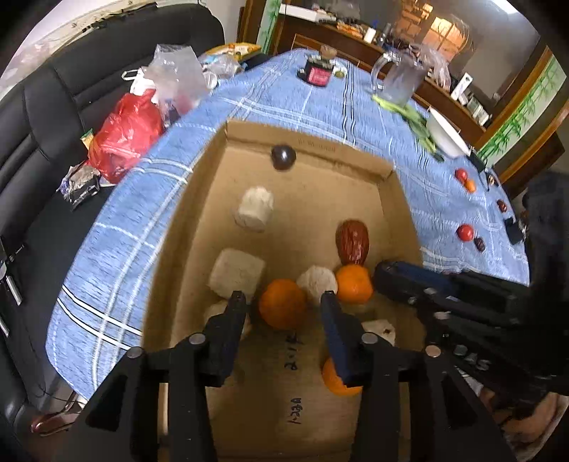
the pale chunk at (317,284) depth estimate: 151 millimetres
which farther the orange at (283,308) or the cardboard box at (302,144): the cardboard box
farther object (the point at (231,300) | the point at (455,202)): the point at (455,202)
